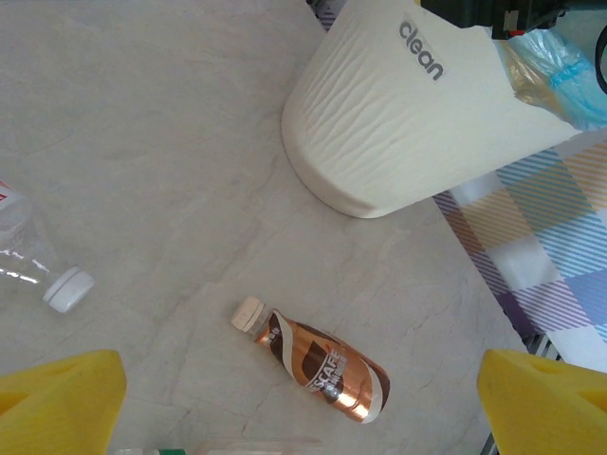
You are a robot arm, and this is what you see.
| object width the brown bottle at x=318, y=365 | 5 centimetres |
| the brown bottle at x=318, y=365 observed depth | 34 centimetres |
| approx. length of the brown bottle at x=318, y=365 | 16 centimetres |
